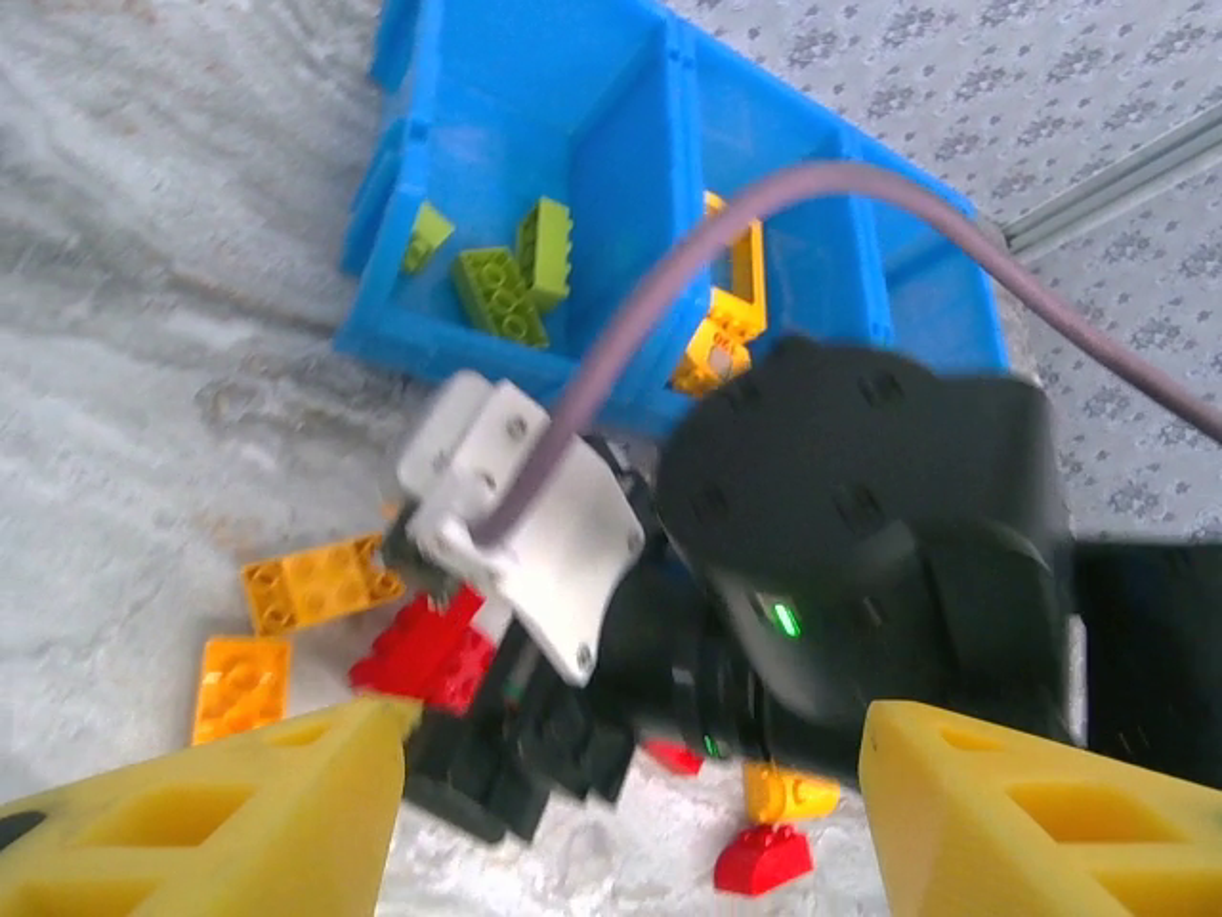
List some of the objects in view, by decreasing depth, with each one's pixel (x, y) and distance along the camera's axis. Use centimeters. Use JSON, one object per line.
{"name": "orange toy brick", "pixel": [741, 310], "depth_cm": 51.2}
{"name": "blue plastic bin", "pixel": [625, 113], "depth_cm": 44.8}
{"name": "green toy brick", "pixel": [545, 234], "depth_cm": 43.7}
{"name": "green toy brick", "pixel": [489, 283], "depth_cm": 41.7}
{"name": "red toy brick", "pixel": [758, 860], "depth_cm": 39.3}
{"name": "green toy brick", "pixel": [430, 230], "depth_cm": 39.0}
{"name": "red toy brick", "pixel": [407, 660], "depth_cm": 32.3}
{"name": "orange toy brick", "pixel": [312, 587], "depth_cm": 32.0}
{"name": "orange toy brick", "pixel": [243, 686], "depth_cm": 29.4}

